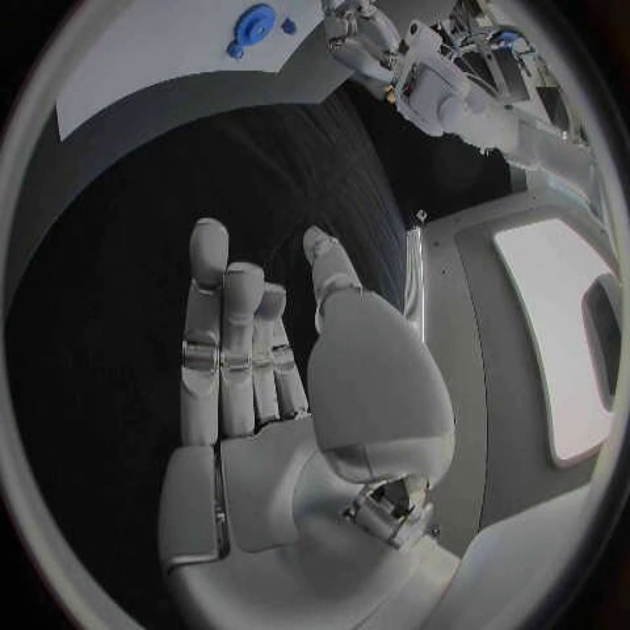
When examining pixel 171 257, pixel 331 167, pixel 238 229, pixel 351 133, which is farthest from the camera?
pixel 351 133

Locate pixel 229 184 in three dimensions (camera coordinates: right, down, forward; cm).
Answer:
(-28.5, -36.8, 52.6)

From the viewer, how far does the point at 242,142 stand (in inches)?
22.62

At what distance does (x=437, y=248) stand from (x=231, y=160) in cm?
240.6

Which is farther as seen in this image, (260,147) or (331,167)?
(331,167)

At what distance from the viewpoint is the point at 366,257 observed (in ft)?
3.93

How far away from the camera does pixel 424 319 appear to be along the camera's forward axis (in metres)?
1.62

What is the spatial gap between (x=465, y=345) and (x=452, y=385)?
0.31m

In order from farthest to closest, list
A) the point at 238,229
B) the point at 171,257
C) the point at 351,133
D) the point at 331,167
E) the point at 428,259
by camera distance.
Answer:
1. the point at 428,259
2. the point at 351,133
3. the point at 331,167
4. the point at 238,229
5. the point at 171,257

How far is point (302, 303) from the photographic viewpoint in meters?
0.71

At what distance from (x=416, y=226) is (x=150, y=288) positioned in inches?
125.23

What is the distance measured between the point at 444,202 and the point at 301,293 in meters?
2.65

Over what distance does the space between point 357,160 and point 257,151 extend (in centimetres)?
121.2

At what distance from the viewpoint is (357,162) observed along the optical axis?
4.649 feet

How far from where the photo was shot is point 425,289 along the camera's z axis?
70.13 inches

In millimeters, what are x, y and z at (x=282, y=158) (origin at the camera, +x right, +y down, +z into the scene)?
(-132, -608, 732)

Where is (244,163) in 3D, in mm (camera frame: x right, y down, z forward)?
(-257, -478, 578)

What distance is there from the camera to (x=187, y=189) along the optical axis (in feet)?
1.37

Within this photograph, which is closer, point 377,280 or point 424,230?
point 377,280

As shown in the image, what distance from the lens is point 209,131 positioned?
469 mm

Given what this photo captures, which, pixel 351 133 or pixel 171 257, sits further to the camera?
pixel 351 133

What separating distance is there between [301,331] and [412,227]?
9.028ft

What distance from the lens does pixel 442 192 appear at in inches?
74.02
